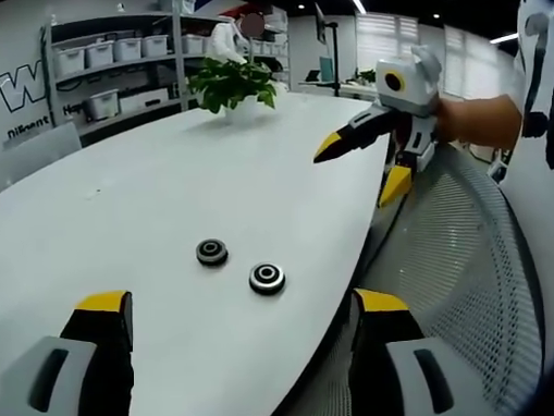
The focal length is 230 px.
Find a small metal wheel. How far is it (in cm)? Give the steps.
Pixel: (267, 280)
Opposite edges: (249, 278), (284, 278)
Size in the image = 284 - 249 = 35 px
Physical size: about 4.2 cm
Distance = focal length * physical size / size in the image = 230 * 4.2 / 35 = 27.6 cm
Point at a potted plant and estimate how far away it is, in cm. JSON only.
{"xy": [232, 86], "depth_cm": 84.5}
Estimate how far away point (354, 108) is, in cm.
131.2
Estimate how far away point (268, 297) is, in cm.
25.6
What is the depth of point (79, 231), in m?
0.368
